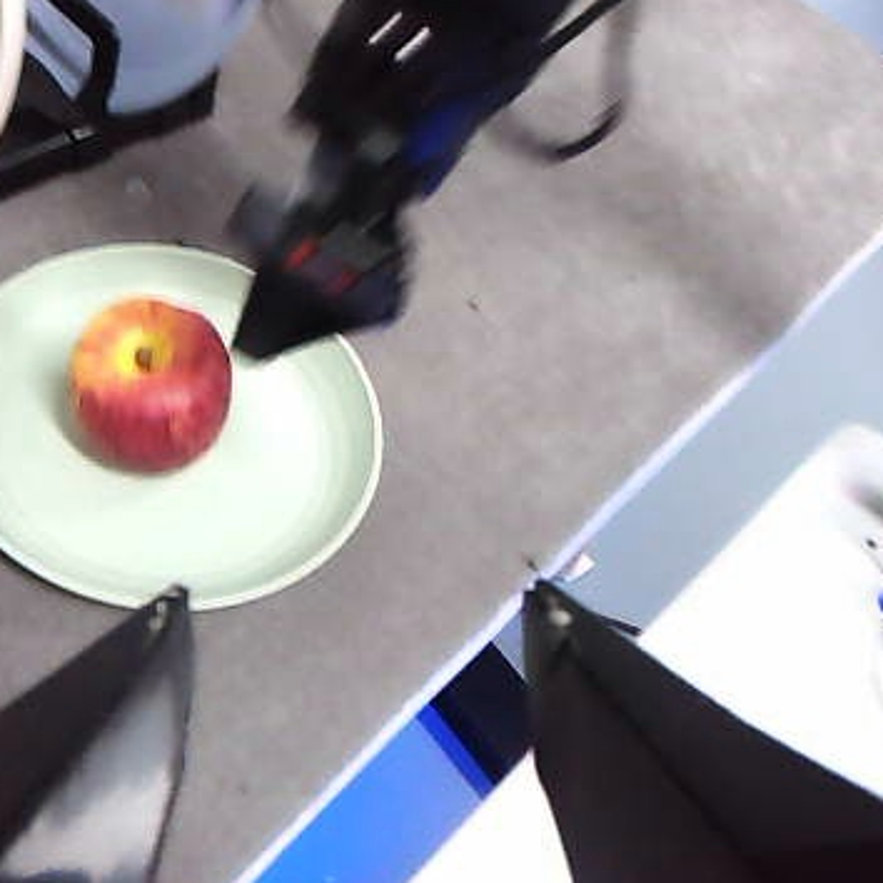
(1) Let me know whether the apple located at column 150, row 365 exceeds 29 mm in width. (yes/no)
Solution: yes
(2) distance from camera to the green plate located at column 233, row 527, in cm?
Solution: The camera is separated from the green plate located at column 233, row 527 by 50.2 cm.
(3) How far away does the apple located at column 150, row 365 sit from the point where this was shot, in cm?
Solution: The apple located at column 150, row 365 sits 47.1 cm from the camera.
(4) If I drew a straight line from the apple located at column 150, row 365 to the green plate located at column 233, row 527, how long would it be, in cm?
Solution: From the apple located at column 150, row 365 to the green plate located at column 233, row 527 it is 8.4 cm.
